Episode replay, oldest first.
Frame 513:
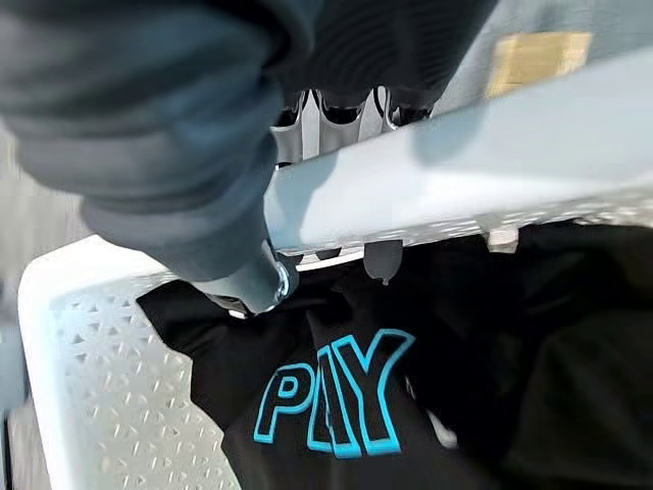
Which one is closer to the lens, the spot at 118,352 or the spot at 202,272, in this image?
The spot at 202,272
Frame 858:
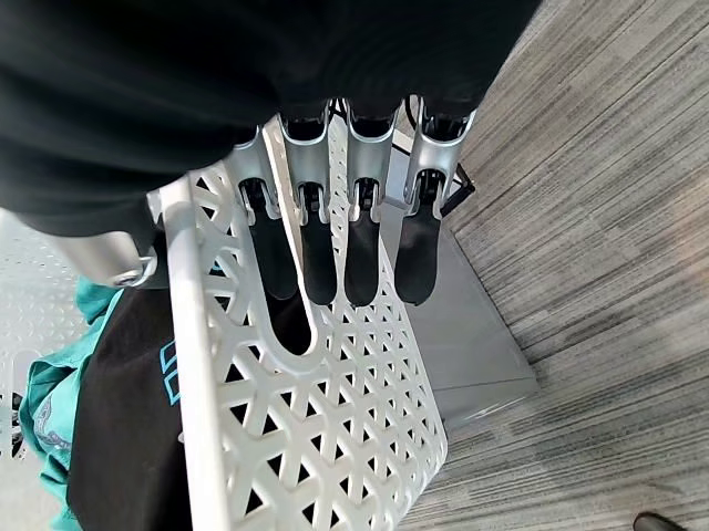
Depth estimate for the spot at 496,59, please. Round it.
~0.06 m
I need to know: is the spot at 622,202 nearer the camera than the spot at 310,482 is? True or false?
False
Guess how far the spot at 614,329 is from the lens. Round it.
~0.72 m
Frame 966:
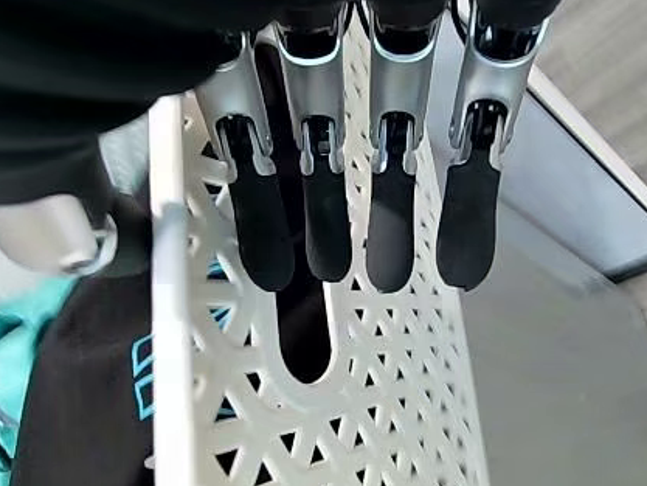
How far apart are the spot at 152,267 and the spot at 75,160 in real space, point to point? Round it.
~0.03 m
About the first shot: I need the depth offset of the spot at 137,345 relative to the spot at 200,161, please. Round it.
~0.12 m
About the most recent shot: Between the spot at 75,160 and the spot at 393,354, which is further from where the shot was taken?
The spot at 393,354
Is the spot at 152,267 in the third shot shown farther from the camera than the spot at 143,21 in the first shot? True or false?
True
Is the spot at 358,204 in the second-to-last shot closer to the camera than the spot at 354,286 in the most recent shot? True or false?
True
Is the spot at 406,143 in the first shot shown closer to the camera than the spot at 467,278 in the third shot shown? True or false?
True
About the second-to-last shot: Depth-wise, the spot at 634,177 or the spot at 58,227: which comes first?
The spot at 58,227
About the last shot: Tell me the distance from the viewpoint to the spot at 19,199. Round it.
~0.08 m
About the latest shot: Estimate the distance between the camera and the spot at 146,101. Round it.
~0.07 m
